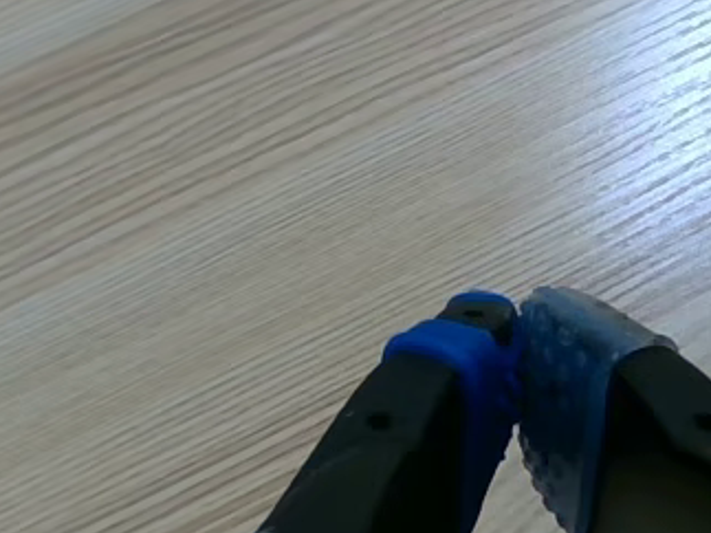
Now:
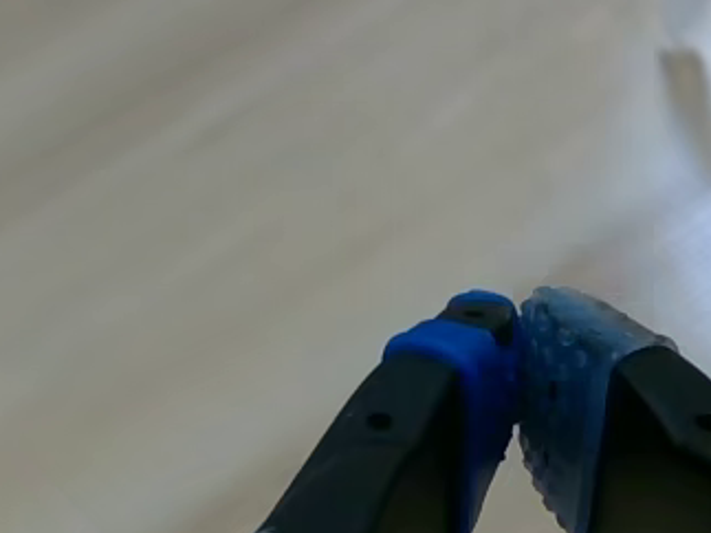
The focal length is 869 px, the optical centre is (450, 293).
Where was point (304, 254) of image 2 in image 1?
out of view
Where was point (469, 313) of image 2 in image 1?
on the gripper
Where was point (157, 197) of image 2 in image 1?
out of view
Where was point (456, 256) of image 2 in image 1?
out of view
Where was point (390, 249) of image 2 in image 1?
out of view
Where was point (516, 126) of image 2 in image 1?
out of view
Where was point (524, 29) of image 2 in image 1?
out of view
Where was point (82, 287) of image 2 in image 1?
out of view
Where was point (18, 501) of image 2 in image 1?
out of view
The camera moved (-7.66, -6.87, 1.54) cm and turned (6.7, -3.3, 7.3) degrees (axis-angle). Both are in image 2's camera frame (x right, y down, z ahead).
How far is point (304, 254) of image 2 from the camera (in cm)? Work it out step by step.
Same point in image 1: out of view, so can't triangulate
Depth ≈ 30.2 cm
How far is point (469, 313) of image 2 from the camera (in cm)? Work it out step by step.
Same point in image 1: it moves with the camera, so can't triangulate
Depth ≈ 11.2 cm
